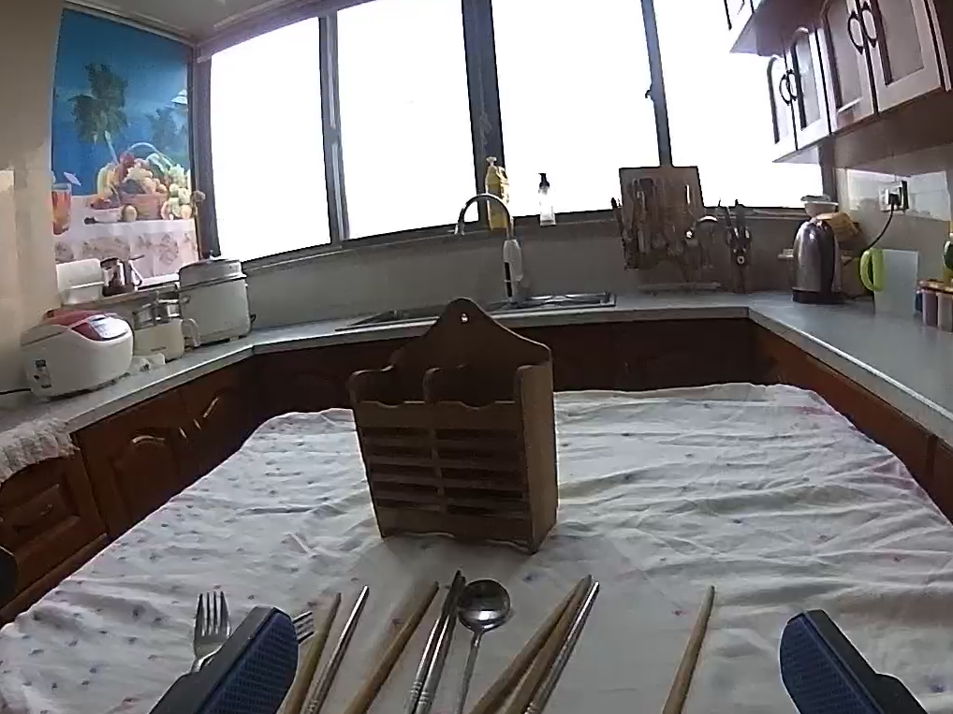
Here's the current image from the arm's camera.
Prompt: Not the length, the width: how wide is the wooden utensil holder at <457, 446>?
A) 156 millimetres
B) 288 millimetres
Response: A)

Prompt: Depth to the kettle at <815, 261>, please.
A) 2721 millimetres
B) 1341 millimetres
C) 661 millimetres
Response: B)

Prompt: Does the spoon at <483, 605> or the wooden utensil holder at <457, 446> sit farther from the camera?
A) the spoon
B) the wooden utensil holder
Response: B)

